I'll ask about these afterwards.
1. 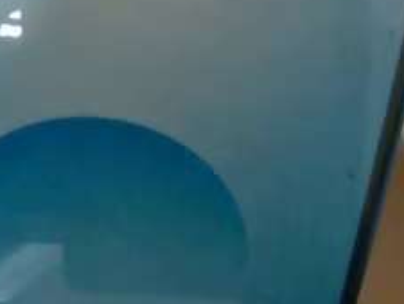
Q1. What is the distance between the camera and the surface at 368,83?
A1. 7.9 centimeters

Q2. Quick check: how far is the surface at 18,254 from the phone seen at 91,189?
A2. 1.4 centimeters

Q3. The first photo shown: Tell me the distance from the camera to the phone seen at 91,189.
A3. 7.8 centimeters

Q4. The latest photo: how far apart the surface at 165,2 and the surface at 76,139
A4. 2.1 centimeters

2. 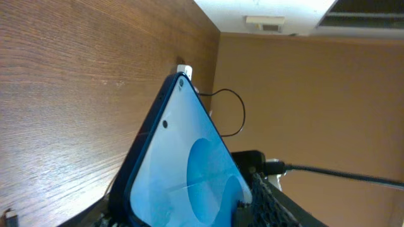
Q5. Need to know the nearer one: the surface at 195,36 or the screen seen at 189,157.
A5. the screen seen at 189,157

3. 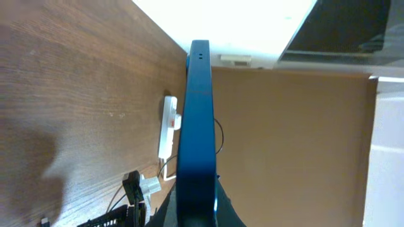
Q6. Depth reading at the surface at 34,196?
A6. 27.7 centimeters

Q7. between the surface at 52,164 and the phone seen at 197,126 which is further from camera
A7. the surface at 52,164

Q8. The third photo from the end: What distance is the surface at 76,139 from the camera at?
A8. 7.5 centimeters

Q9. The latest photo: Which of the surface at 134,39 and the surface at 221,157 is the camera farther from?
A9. the surface at 221,157

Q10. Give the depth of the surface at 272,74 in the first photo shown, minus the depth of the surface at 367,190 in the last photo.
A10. -78.2 centimeters

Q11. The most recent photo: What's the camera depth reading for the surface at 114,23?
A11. 39.7 centimeters

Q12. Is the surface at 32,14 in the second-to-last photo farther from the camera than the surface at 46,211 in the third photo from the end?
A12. yes

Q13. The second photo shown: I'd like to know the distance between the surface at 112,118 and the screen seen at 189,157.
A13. 30.3 centimeters

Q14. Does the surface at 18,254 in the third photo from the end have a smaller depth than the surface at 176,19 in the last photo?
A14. yes

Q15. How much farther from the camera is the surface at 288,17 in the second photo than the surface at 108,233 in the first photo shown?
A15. 55.3 centimeters

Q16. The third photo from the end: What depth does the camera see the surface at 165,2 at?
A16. 7.1 centimeters

